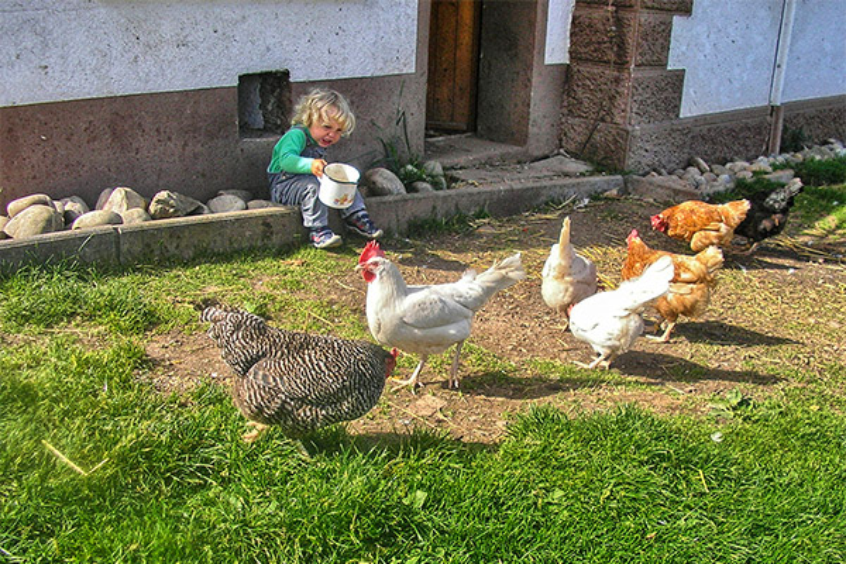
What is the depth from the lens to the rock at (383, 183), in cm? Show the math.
Edge pixels: (361, 183), (403, 183)
True span across the line of sight ~ 34.3 cm
Span in the image = 403 - 361 = 42 px
Focal length ~ 890 px
Depth = focal length * true span / span in the image = 890 * 34.3 / 42 = 726.8 cm
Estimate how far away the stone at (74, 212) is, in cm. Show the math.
Edge pixels: (62, 198), (70, 225)
True span across the line of sight ~ 18.1 cm
Span in the image = sqrt((70 - 62)**2 + (225 - 198)**2) = 28 px
Depth = focal length * true span / span in the image = 890 * 18.1 / 28 = 575.3 cm
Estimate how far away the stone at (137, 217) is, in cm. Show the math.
Edge pixels: (122, 222), (150, 215)
True span across the line of sight ~ 18.6 cm
Span in the image = sqrt((150 - 122)**2 + (222 - 215)**2) = 29 px
Depth = focal length * true span / span in the image = 890 * 18.6 / 29 = 570.8 cm
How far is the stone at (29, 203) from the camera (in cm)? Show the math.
Edge pixels: (6, 210), (50, 197)
True span across the line of sight ~ 29.6 cm
Span in the image = sqrt((50 - 6)**2 + (210 - 197)**2) = 46 px
Depth = focal length * true span / span in the image = 890 * 29.6 / 46 = 572.7 cm
